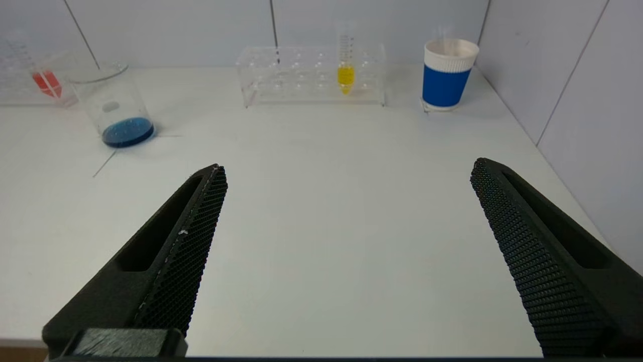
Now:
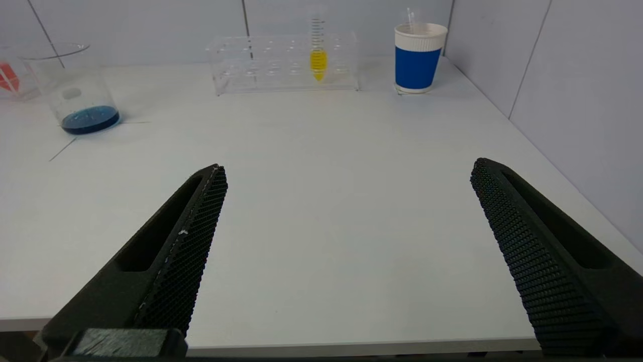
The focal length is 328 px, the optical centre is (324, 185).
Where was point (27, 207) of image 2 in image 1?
[77, 226]
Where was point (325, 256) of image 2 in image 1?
[348, 294]
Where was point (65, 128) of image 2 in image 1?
[105, 142]
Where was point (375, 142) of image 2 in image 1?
[399, 168]
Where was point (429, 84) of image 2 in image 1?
[456, 102]
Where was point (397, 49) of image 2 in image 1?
[426, 67]
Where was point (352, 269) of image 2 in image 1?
[374, 309]
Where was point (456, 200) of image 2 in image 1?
[477, 239]
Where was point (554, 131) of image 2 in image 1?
[583, 169]
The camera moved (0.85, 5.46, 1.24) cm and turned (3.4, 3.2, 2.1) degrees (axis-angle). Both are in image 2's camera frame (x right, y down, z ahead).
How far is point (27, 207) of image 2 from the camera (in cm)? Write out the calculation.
In image 1: (77, 226)
Lens distortion: small
Without the rotation = (77, 226) rotated by (-3.4, -3.2, -2.1) degrees = (46, 258)
Shift in y = 258 - 207 = 51 px
Pixels from centre = 258 - 185 = 73 px
Depth = (focal length × move down - pixels from centre × move ahead) / shift = (328 × 5.46 - 73 × 1.24) / 51 = (1790.88 - 90.52) / 51 = 1700.36 / 51 = 33.3 cm
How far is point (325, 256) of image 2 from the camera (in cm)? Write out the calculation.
In image 1: (348, 294)
Lens distortion: small
Without the rotation = (348, 294) rotated by (-3.4, -3.2, -2.1) degrees = (334, 315)
Shift in y = 315 - 256 = 59 px
Pixels from centre = 315 - 185 = 130 px
Depth = (focal length × move down - pixels from centre × move ahead) / shift = (328 × 5.46 - 130 × 1.24) / 59 = (1790.88 - 161.2) / 59 = 1629.68 / 59 = 27.6 cm
